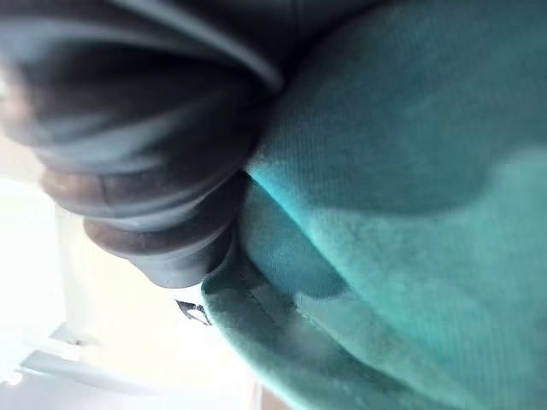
So how far away from us is the fabric @ x=409, y=196 in this picture?
About 0.05m from the camera.

Compute the depth of the spot at pixel x=163, y=187 in camera coordinates.
Its depth is about 0.06m.

Depth order question: does the spot at pixel x=214, y=265 come after the spot at pixel x=111, y=151 going away from the camera?
Yep

Distance of the spot at pixel x=263, y=177 from camera < 0.1m?
Yep

